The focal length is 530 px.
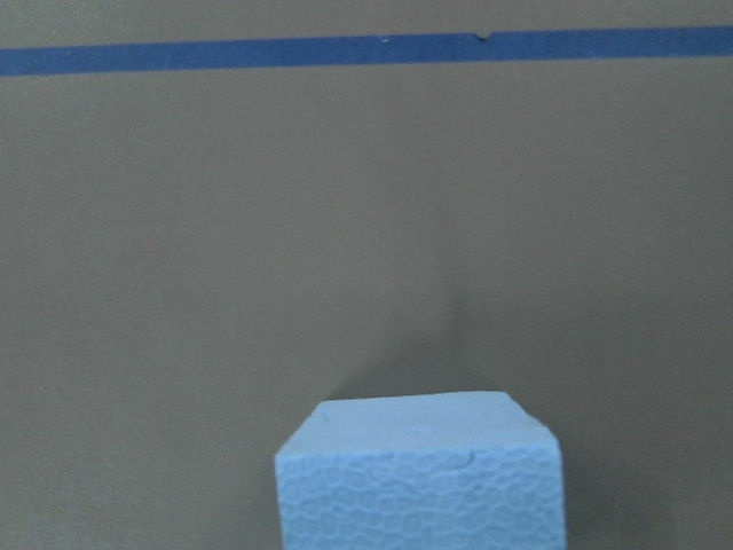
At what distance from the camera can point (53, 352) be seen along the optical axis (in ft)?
0.622

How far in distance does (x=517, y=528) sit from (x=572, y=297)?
0.294 ft

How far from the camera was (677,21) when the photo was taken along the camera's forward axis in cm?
17.9

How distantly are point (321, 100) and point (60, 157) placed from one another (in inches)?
3.82

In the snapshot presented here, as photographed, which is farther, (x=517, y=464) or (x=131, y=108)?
(x=131, y=108)

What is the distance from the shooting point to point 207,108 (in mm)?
189

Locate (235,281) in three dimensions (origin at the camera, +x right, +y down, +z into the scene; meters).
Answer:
(-0.046, 0.001, 0.186)

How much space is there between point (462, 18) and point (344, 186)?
0.233 ft

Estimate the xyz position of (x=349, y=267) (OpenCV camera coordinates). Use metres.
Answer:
(-0.006, -0.003, 0.184)

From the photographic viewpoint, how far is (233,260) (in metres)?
0.186

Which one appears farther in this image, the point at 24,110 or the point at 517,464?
the point at 24,110

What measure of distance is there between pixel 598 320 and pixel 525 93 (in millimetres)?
81

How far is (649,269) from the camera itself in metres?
0.177

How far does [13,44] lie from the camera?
0.638ft

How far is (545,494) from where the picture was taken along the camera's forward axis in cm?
11.1

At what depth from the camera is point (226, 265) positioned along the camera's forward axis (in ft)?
0.612

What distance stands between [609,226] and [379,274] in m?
0.079

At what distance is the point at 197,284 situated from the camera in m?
0.187

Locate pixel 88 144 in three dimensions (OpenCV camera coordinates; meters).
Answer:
(-0.100, -0.048, 0.191)

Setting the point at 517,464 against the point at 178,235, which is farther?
the point at 178,235

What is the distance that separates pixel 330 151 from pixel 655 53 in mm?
115
